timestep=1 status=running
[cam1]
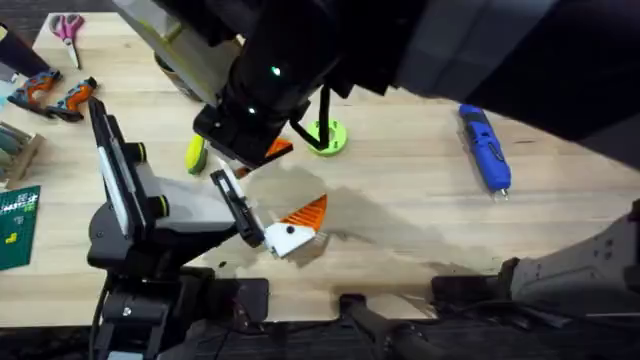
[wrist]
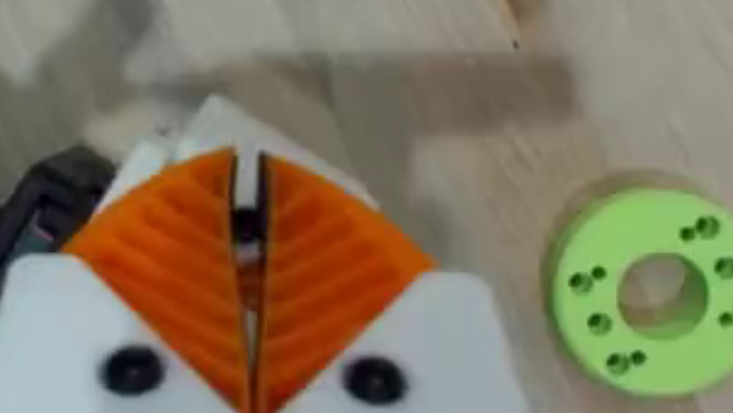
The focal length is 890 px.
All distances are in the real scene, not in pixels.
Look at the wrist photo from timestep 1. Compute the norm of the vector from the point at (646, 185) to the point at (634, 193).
17 mm
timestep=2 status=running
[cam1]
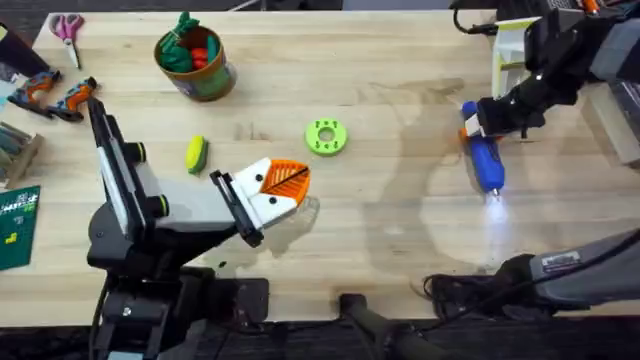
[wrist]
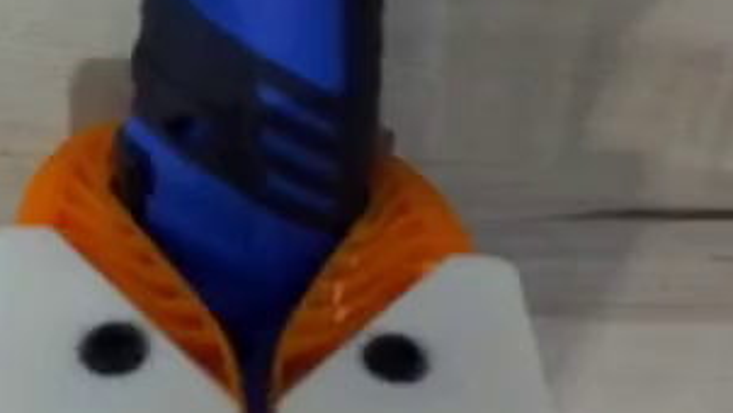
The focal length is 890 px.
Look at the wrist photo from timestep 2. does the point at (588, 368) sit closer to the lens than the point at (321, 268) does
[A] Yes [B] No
[B]
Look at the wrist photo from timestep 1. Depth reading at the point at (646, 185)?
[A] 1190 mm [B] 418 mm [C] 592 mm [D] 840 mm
[B]
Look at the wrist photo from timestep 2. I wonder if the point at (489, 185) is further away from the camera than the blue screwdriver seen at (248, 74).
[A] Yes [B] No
[A]
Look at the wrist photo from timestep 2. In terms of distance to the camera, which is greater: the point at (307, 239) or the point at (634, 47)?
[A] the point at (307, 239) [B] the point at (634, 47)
[B]
